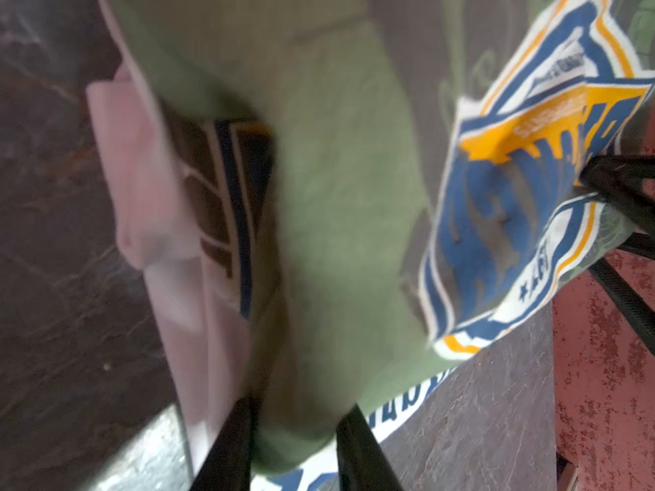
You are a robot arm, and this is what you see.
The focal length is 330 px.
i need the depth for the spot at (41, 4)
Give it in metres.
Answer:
0.072
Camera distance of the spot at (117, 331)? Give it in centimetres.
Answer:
9.0
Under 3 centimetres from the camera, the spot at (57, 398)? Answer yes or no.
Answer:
No
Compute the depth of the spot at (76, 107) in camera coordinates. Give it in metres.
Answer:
0.080
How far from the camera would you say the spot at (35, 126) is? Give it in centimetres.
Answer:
7.4
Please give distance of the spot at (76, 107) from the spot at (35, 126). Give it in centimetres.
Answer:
1.1
